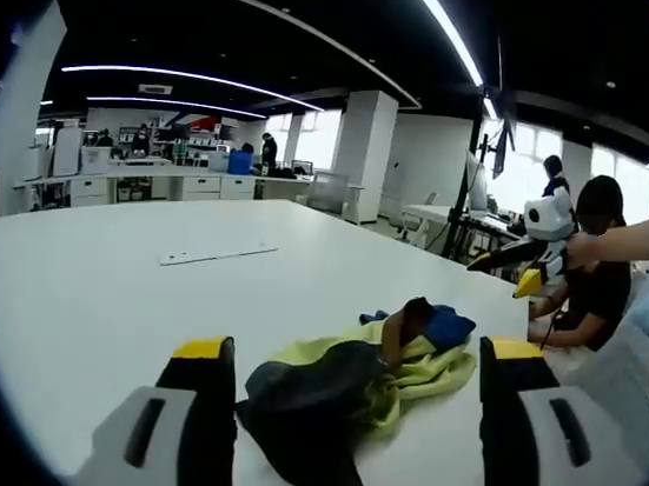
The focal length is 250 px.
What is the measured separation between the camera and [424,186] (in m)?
4.698

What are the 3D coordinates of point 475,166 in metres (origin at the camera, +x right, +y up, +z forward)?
(0.582, 0.300, 0.809)

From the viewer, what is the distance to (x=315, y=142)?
558.8cm

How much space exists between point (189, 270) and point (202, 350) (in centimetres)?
39.0

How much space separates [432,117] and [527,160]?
86.31 inches

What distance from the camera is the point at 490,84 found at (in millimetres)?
2415

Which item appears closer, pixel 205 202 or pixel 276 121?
pixel 205 202

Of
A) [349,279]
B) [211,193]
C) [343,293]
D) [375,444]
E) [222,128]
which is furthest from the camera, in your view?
[222,128]

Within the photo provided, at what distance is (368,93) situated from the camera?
4.058 metres

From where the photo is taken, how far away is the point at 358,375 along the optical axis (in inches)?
6.85

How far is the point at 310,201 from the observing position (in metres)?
2.966

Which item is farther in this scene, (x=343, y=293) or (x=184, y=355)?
(x=343, y=293)

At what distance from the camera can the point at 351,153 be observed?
173.61 inches

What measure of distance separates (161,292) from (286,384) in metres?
0.286

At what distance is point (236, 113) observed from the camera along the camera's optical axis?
19.339 ft

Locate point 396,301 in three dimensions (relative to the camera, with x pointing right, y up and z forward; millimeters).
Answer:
(129, -109, 433)

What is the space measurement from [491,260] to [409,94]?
4.783 metres

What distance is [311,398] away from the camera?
0.149 meters

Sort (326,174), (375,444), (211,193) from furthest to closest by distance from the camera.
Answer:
(326,174) > (211,193) > (375,444)

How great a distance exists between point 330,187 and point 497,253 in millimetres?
2753

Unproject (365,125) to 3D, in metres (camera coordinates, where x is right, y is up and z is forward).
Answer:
(0.714, 2.157, 4.152)

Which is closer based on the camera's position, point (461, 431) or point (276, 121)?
point (461, 431)

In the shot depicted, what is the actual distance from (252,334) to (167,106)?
724.0 cm
